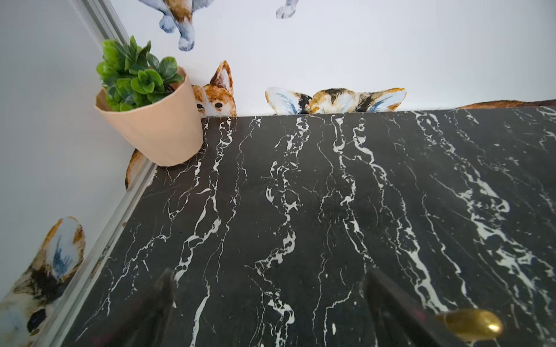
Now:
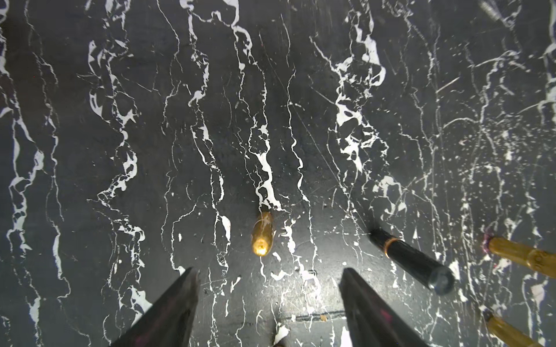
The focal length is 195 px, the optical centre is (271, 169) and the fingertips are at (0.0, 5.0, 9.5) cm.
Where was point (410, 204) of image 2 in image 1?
out of view
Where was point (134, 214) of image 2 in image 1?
[286, 290]
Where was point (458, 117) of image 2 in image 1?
out of view
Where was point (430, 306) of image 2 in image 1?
out of view
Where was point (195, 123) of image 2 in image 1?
[347, 218]
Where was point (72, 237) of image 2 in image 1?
[219, 302]
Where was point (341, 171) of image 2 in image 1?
[509, 285]
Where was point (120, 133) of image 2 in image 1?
[285, 216]
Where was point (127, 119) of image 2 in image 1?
[291, 207]
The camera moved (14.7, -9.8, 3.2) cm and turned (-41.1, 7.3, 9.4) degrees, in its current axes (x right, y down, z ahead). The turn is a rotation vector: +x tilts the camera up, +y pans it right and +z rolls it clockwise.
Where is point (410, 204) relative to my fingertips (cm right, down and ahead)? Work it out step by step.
Match in image 1: out of view, so can't triangulate
Depth ≈ 21.2 cm
Right of the camera ≈ 15.2 cm
Down from the camera ≈ 3.5 cm
From the fingertips = (right, down, depth) − fingertips = (15.2, 3.5, 21.2) − (0.0, 5.0, 9.5) = (15.2, -1.5, 11.7) cm
Between the fingers? no
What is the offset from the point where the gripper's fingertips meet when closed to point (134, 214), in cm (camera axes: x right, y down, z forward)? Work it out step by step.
Match in image 1: (286, 290)
Lens distortion: small
Corrected for the turn = (286, 290) rotated by (41.1, -7.3, -9.4) degrees = (266, 136)
Disparity in x = 266 − 134 = 132 px
Pixels from centre = 266 − 271 = -5 px
Depth = (focal length × move right − pixels from centre × move ahead) ÷ disparity = (195 × 14.7 − (-5) × 3.2) ÷ 132 = (2866.5 − (-16)) ÷ 132 = 2882.5 ÷ 132 = 21.8 cm
Right of the camera ≈ -15.3 cm
Down from the camera ≈ 4.8 cm
From the fingertips = (right, down, depth) − fingertips = (-15.3, 4.8, 21.8) − (0.0, 5.0, 9.5) = (-15.3, -0.2, 12.3) cm
Between the fingers? no
